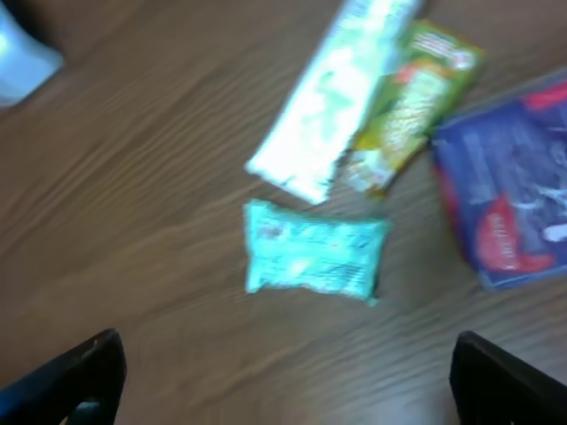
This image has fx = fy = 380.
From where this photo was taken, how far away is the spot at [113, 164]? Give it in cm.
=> Roughly 42.2cm from the viewpoint.
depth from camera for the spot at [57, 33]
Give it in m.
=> I'd estimate 0.429m.
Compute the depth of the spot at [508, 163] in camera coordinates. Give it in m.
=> 0.262m from the camera.
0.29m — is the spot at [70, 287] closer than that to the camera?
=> No
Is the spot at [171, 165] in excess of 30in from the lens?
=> No
